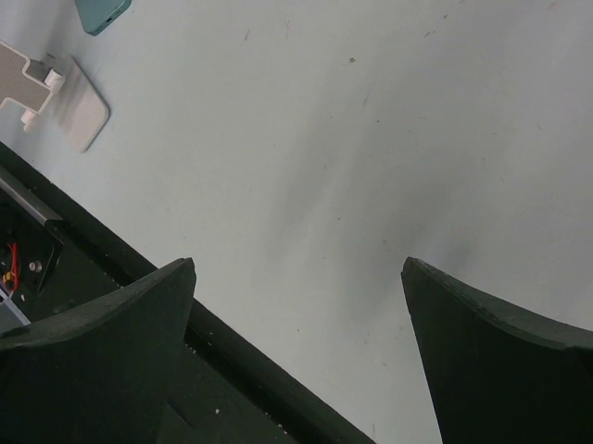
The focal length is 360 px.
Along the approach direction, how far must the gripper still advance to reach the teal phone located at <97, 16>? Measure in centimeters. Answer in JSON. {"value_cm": 34.7}
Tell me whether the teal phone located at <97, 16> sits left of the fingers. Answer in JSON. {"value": true}
